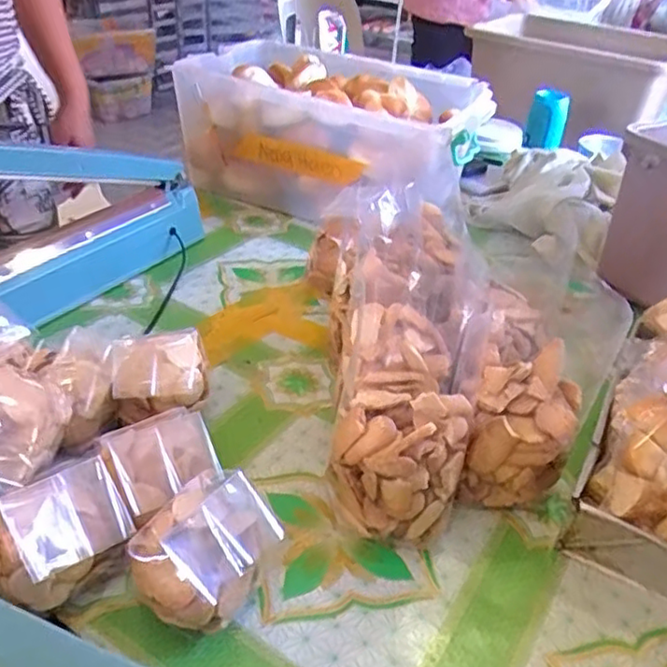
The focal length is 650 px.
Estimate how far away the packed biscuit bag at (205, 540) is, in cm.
48.1
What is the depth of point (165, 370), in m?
0.606
